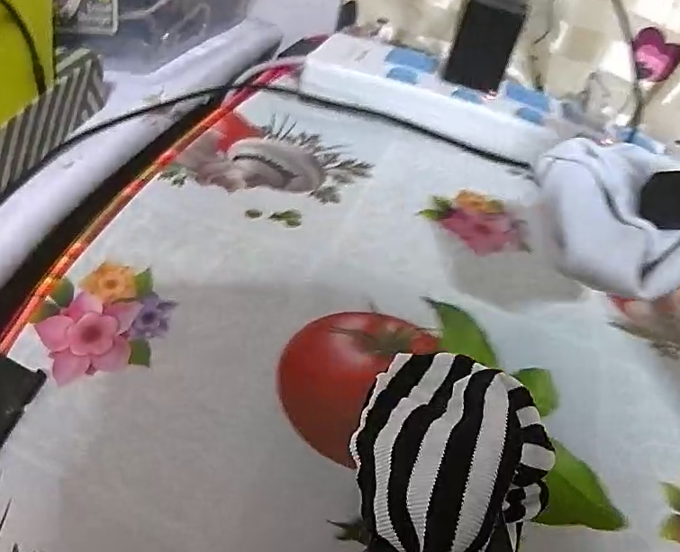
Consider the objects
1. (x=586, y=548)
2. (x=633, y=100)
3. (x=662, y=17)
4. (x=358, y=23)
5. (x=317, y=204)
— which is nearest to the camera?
(x=586, y=548)

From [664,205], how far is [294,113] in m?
0.229

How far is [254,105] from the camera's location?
32.1 cm

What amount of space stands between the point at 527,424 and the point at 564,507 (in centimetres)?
7.6

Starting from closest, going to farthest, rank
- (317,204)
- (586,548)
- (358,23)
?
(586,548), (317,204), (358,23)

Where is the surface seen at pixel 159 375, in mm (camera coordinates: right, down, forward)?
(-60, 31, 175)

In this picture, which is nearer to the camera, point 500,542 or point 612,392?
point 500,542

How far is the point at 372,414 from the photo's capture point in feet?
0.371

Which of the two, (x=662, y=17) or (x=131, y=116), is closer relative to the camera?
(x=131, y=116)

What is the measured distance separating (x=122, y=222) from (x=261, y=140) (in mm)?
96

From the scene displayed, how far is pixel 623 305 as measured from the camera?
9.57 inches

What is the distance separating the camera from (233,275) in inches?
8.42

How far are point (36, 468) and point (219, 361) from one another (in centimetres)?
7.1

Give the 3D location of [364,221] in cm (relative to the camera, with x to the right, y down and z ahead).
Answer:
(1.1, -2.5, 25.2)

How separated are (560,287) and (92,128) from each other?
0.260m

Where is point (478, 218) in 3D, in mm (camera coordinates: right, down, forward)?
(68, -30, 271)

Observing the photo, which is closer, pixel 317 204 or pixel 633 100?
pixel 317 204

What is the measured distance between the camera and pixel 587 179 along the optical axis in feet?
0.510

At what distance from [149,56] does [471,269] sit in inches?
10.75

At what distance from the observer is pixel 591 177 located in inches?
6.13

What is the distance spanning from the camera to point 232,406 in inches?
6.72

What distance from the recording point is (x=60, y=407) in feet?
0.527

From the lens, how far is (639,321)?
0.776 ft
